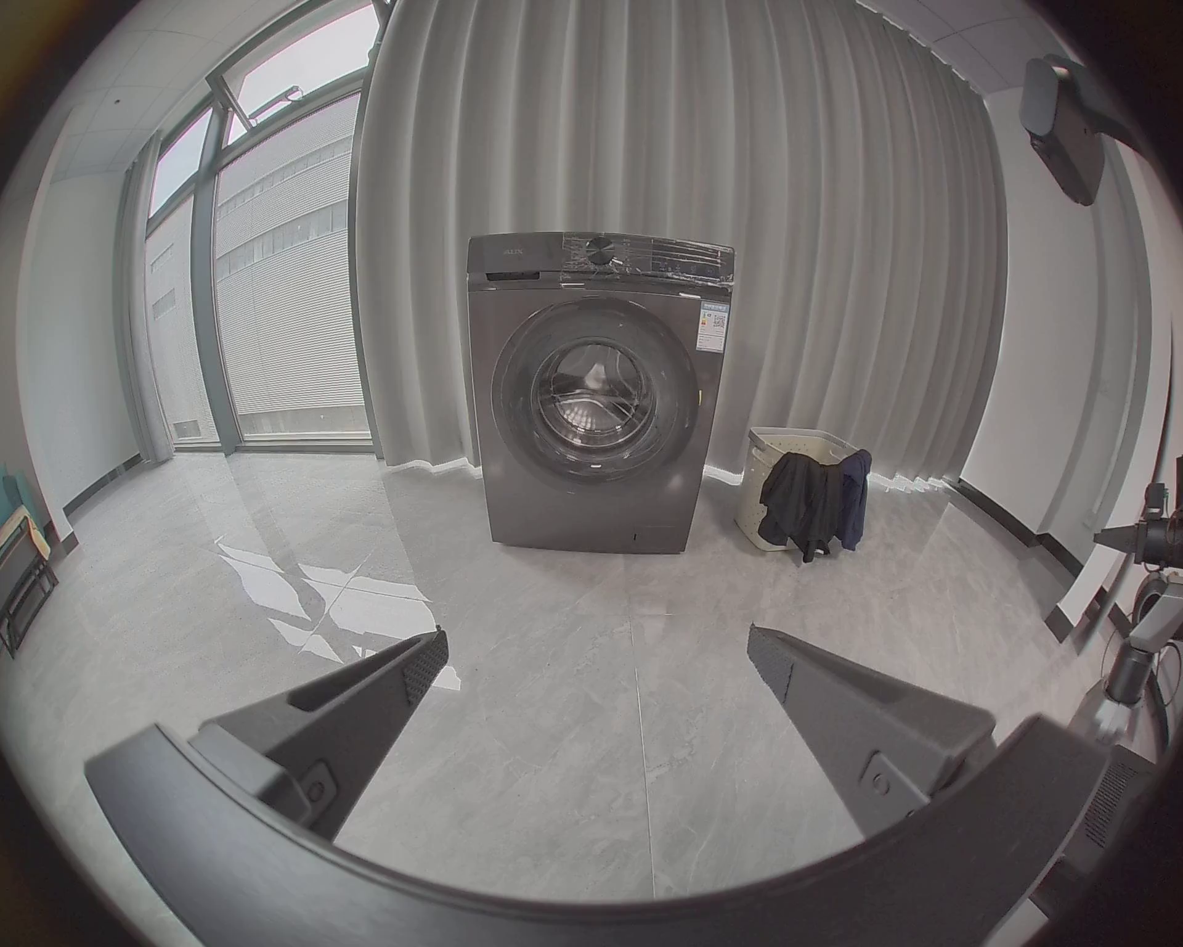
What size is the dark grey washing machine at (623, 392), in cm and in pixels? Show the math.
Physical span ≈ 58.3 cm
Edge pixels: (473, 388), (716, 396)
Span in pixels = √((716 − 473)² + (396 − 388)²) = 243 px
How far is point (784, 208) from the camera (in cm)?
88.3
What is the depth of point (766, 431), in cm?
103.3
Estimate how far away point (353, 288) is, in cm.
108.6
